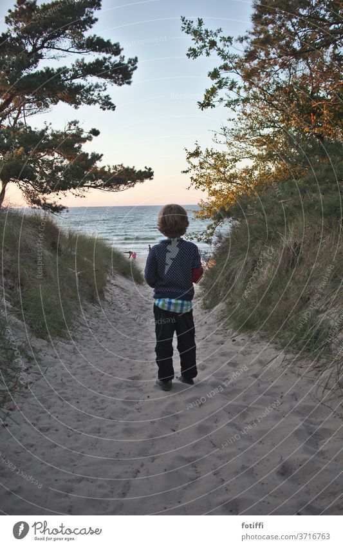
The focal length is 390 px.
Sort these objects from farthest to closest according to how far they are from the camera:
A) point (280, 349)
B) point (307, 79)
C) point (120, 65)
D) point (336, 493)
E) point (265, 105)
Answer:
point (120, 65) → point (265, 105) → point (307, 79) → point (280, 349) → point (336, 493)

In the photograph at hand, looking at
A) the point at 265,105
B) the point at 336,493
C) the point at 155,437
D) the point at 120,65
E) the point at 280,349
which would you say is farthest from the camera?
the point at 120,65

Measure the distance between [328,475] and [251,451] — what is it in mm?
615

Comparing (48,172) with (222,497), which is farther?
(48,172)

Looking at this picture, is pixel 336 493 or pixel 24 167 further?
pixel 24 167

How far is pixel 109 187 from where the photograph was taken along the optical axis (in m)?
12.1

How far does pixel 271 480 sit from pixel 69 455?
1641 millimetres

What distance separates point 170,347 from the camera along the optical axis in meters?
4.64

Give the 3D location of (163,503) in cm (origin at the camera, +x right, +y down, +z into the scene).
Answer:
(-6, 155, 262)

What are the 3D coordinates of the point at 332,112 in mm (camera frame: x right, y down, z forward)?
(2973, -2973, 7152)

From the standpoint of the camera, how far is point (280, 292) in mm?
5777

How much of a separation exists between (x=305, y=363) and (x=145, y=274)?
6.78 feet

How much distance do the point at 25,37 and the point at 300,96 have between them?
24.5ft

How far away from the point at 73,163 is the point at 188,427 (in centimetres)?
932

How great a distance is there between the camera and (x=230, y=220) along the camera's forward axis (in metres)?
10.4

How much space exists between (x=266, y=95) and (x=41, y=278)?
6208mm

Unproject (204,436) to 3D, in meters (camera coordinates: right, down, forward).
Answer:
(0.29, 1.43, 3.40)

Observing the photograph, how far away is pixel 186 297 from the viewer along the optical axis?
4.50 metres

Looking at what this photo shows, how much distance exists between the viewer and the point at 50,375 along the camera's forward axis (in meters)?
4.61

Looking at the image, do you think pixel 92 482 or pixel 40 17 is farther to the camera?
pixel 40 17

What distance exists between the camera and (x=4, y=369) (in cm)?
409

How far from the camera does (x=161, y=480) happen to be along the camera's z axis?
9.38 feet

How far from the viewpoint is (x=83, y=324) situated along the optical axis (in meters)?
6.86
